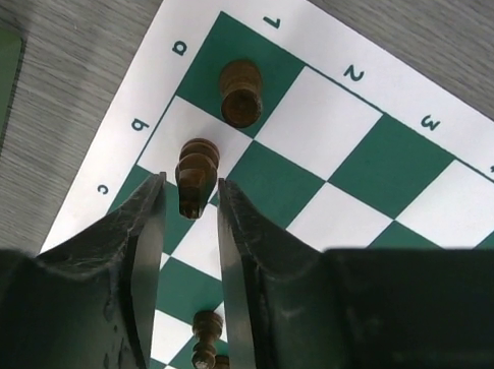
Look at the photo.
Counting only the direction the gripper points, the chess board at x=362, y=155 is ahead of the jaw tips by 0.7 in.
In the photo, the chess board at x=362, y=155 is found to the right of the gripper.
